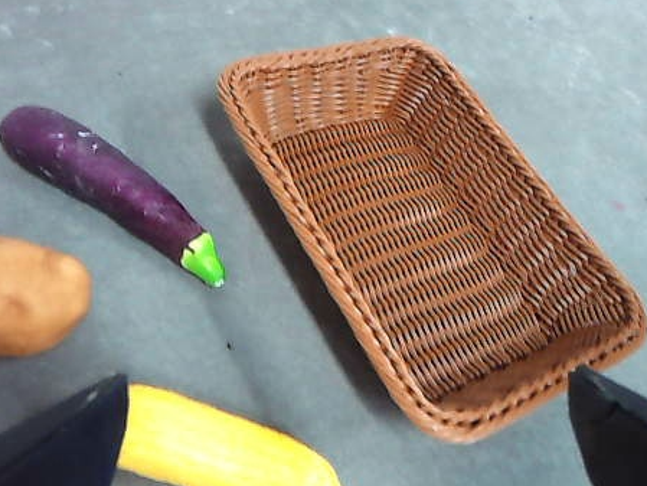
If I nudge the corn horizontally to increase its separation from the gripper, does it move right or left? left
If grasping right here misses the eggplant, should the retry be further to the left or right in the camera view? left
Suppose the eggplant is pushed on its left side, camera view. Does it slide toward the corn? yes
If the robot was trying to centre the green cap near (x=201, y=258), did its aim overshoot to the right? yes
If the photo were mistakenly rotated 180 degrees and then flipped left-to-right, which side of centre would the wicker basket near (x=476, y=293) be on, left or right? right
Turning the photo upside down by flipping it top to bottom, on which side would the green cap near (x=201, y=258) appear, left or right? left
